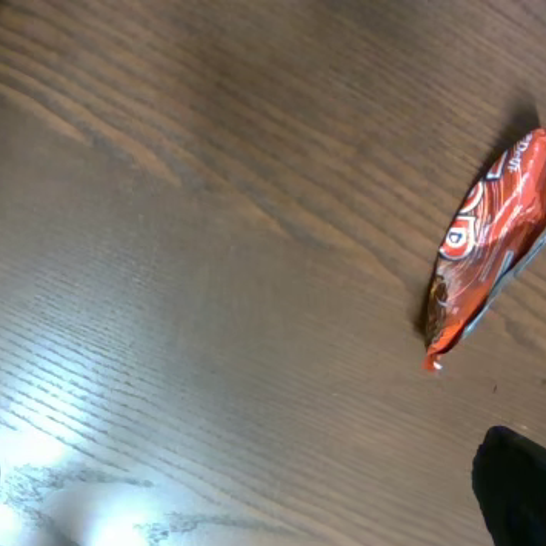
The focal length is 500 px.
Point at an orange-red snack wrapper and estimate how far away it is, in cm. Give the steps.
Location: (509, 216)
Edges: (453, 221), (516, 275)
Apparent span = √((516 − 453)² + (275 − 221)²) = 83 px
Real span ≈ 5.2 cm
Distance = focal length × real span / apparent span = 500 × 5.2 / 83 = 31.3 cm
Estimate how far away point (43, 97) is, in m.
0.297
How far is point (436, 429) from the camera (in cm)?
34.6
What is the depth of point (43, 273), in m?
0.306
